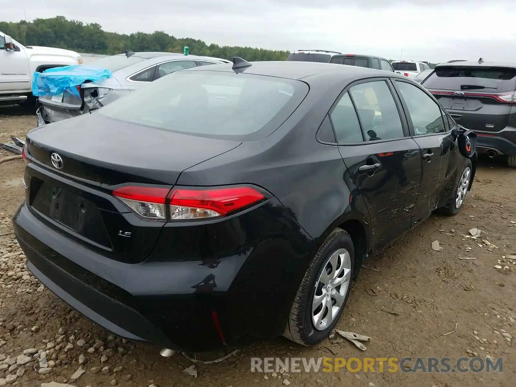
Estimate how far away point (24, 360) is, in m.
2.248
